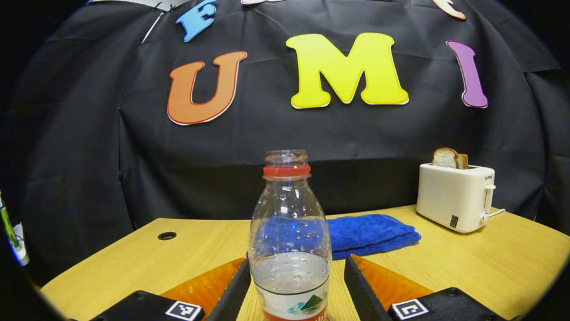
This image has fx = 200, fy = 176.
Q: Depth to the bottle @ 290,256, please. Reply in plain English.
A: Close to 0.102 m.
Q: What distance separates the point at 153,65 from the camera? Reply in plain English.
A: About 0.616 m.
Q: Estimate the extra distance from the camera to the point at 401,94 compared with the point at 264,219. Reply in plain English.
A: It's 0.372 m farther away.
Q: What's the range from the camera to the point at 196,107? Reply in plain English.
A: It's roughly 0.580 m from the lens.
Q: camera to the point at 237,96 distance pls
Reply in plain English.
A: Roughly 0.558 m.
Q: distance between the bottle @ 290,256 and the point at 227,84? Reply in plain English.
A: Roughly 0.601 m.
